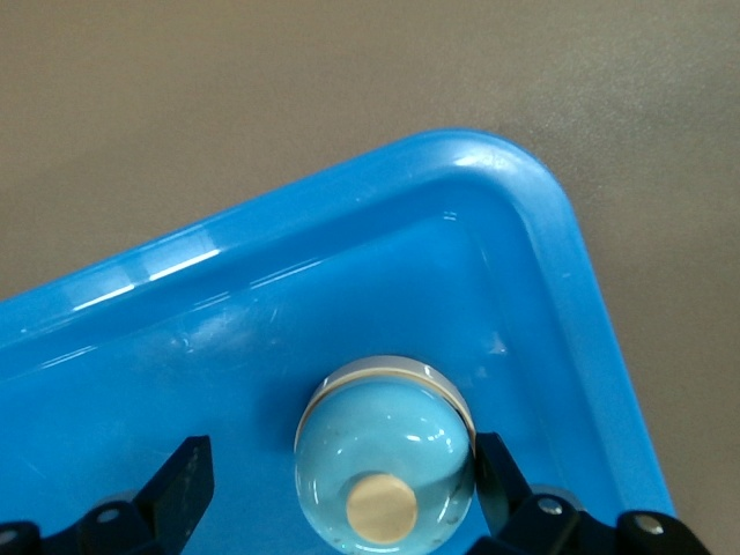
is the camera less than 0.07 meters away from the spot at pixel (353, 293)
No.
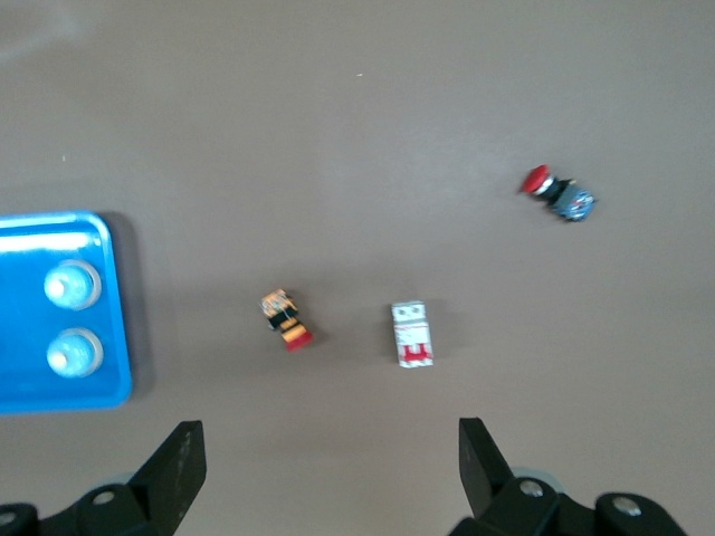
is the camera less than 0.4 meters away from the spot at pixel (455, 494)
No.
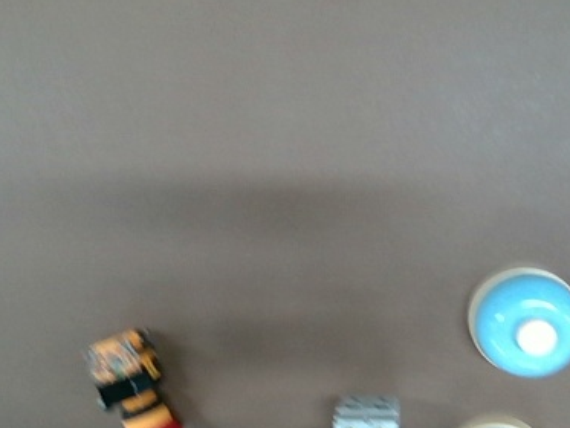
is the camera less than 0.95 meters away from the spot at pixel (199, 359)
Yes.
